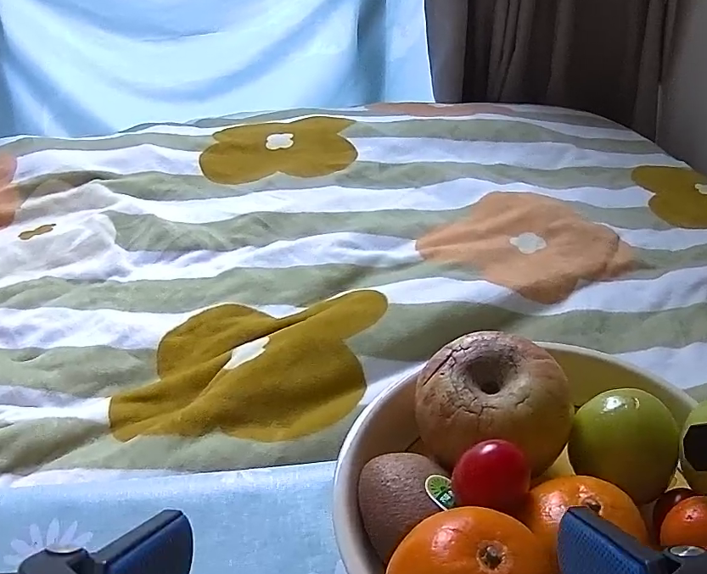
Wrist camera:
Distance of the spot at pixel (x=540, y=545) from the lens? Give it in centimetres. about 19.5 centimetres
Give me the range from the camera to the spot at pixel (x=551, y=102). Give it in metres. about 1.408 metres
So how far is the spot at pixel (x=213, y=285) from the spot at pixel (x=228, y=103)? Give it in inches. about 32.4 inches
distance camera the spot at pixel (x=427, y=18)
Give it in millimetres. about 1359 millimetres
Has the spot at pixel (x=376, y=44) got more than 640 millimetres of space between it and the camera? yes
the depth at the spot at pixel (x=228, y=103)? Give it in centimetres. about 145.0 centimetres
